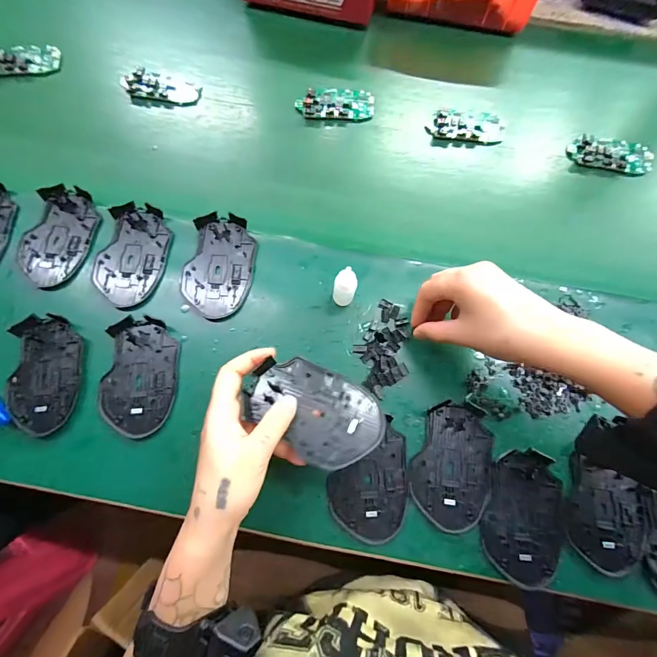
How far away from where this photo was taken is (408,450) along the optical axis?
351mm

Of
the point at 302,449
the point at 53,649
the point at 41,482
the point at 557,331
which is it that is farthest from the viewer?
the point at 53,649

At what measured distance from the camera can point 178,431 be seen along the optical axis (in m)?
0.354

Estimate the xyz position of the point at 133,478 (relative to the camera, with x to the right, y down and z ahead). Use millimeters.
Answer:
(-184, 142, 339)

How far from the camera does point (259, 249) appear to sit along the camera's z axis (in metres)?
0.401

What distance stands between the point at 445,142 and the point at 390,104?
8.8cm

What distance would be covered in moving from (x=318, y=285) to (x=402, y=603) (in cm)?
31.6

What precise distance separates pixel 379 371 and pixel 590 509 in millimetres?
236

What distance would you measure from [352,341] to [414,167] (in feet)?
0.779

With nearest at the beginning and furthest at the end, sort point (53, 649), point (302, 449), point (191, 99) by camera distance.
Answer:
point (302, 449), point (191, 99), point (53, 649)

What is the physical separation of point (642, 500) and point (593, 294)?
8.18 inches

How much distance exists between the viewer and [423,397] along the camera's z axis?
0.364 meters

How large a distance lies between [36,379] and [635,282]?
2.200 feet

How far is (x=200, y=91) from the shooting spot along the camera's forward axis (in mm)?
468

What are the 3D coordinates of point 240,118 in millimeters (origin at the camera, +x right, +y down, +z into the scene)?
(-113, -269, 460)

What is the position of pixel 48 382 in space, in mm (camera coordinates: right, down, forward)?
(-280, 54, 359)

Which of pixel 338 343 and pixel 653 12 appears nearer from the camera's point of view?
pixel 338 343

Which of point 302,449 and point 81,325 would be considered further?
point 81,325

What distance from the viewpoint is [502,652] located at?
28.1 cm

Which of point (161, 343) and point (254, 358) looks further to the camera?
point (161, 343)

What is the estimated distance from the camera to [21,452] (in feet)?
1.112

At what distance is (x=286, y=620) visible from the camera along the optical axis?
0.934 feet

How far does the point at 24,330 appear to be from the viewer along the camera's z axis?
1.199ft
